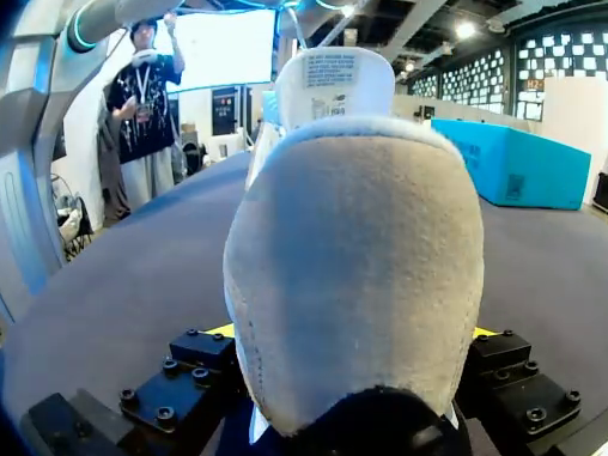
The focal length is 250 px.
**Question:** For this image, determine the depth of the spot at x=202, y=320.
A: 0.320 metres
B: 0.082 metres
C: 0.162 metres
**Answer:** C: 0.162 metres

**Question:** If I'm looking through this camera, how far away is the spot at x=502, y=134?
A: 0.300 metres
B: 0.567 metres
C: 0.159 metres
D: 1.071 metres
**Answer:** A: 0.300 metres

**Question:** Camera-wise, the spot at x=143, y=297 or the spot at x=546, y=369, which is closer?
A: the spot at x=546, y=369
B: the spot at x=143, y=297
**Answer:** A: the spot at x=546, y=369

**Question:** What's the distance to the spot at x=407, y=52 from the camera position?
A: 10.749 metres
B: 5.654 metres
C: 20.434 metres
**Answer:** B: 5.654 metres

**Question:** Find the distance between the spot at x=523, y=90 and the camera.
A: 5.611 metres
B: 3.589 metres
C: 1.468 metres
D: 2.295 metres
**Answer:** B: 3.589 metres

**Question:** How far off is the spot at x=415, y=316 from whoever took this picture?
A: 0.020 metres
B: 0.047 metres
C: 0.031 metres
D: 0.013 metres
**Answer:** B: 0.047 metres

